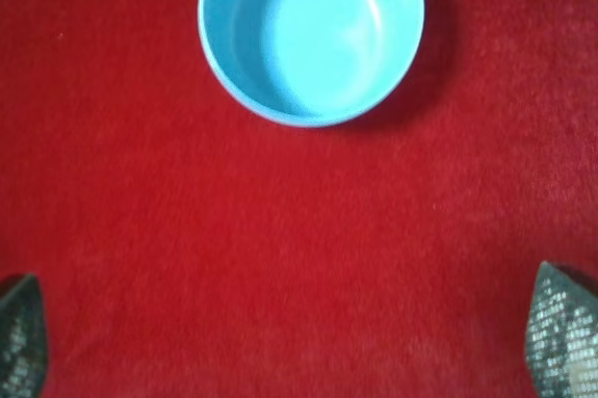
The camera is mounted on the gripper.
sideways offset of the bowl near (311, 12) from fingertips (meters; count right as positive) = 0.032
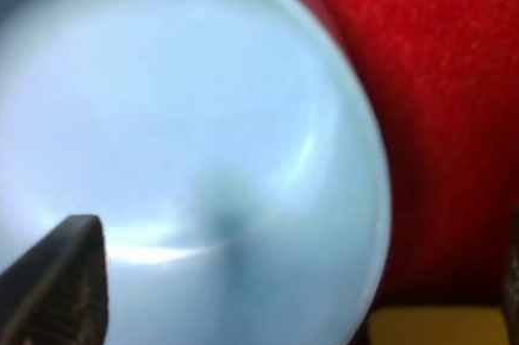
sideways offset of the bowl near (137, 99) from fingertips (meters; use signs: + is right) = -0.036
